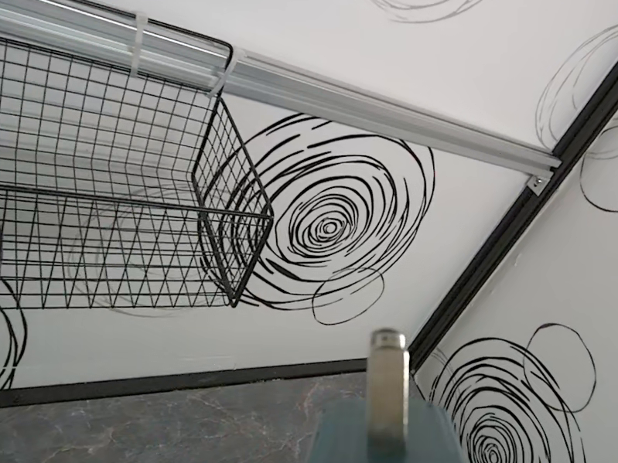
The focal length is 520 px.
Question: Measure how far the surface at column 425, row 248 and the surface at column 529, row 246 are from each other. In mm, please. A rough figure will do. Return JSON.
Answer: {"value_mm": 172}

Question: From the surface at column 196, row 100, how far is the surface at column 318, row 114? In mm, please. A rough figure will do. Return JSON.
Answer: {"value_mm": 113}

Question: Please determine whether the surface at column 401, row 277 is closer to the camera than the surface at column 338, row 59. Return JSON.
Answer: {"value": false}

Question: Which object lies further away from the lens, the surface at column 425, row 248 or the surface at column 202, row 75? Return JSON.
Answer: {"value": "surface at column 425, row 248"}

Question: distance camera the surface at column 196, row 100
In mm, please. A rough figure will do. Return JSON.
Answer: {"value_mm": 481}

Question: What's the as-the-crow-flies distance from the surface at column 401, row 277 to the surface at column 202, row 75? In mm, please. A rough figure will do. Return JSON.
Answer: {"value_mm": 477}

